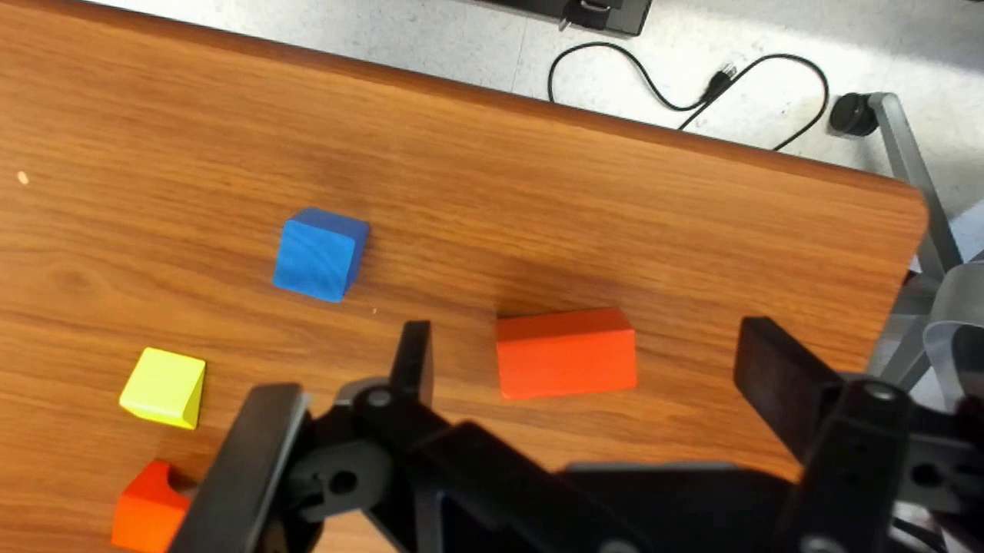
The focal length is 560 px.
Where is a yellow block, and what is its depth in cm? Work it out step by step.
Pixel: (162, 392)
Opposite edges: (155, 420), (172, 353)
Apparent span = √((172 − 155)² + (420 − 353)²) = 69 px
Actual span ≈ 3.2 cm
Distance from the camera = focal length × actual span ÷ apparent span = 560 × 3.2 ÷ 69 = 26.0 cm
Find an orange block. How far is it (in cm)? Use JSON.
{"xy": [151, 505], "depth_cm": 26.9}
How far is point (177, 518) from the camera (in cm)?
26.9
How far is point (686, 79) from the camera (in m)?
0.888
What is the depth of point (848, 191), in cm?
24.7
